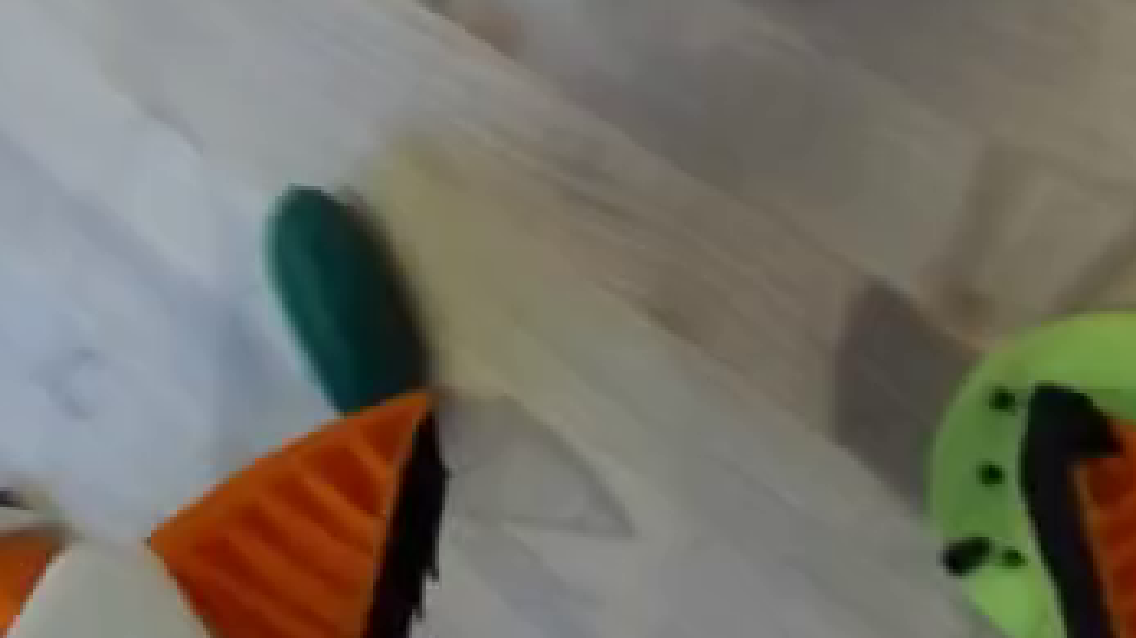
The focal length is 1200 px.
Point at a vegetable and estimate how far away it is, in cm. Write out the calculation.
Location: (338, 296)
Edge pixels: (286, 317), (398, 270)
Apparent size = √((398 − 286)² + (317 − 270)²) = 121 px
True size ≈ 3.8 cm
Distance = focal length × true size / apparent size = 1200 × 3.8 / 121 = 37.7 cm
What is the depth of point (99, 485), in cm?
49.9
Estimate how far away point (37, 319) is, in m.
0.506
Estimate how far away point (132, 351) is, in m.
0.477
